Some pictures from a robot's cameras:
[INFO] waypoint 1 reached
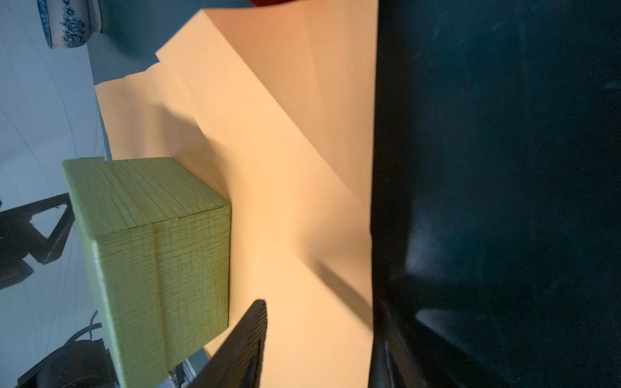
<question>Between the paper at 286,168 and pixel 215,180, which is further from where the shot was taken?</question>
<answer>pixel 215,180</answer>
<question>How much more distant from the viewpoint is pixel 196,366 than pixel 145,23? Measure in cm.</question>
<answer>around 6.9 cm</answer>
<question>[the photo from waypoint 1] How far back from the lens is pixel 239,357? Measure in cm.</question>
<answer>around 6.9 cm</answer>
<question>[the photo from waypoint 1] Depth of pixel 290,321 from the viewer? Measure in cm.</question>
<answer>around 13.4 cm</answer>
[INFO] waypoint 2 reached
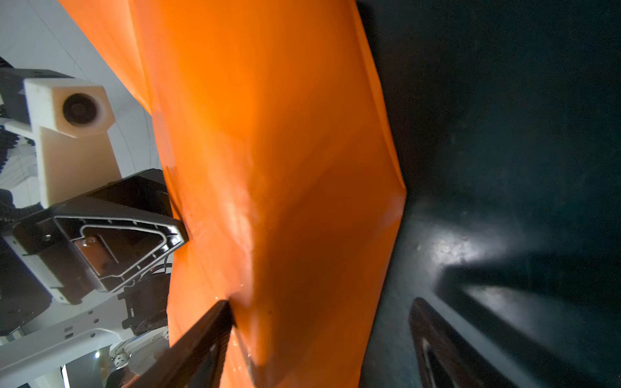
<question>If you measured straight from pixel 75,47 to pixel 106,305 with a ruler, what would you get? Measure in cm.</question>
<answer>around 50.9 cm</answer>
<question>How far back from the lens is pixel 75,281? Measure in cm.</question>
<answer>around 14.6 cm</answer>
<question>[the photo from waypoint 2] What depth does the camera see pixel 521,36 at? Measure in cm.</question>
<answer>around 6.5 cm</answer>
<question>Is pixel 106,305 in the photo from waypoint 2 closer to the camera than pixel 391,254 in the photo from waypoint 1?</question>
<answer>no</answer>
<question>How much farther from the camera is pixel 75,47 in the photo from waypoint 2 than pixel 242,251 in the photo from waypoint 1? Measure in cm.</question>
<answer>31.2 cm</answer>
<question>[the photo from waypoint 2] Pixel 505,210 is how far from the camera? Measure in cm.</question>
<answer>around 7.6 cm</answer>
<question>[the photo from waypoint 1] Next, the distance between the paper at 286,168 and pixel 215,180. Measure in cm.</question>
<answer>around 8.2 cm</answer>
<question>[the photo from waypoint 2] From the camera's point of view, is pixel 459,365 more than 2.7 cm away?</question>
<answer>yes</answer>
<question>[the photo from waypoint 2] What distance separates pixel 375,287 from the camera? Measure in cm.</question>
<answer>around 11.6 cm</answer>
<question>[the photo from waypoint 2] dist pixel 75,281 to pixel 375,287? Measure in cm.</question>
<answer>around 19.7 cm</answer>
